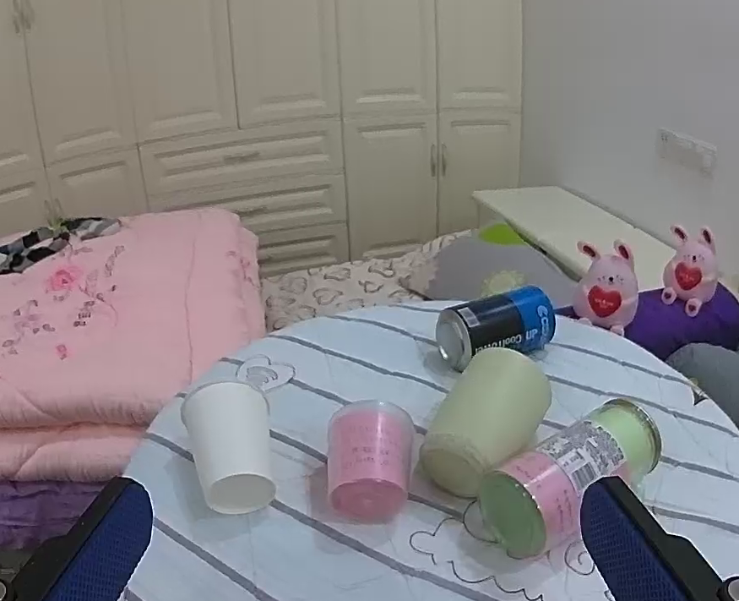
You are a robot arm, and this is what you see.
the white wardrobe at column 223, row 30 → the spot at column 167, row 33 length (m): 0.21
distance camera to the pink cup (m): 0.33
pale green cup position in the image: column 483, row 426
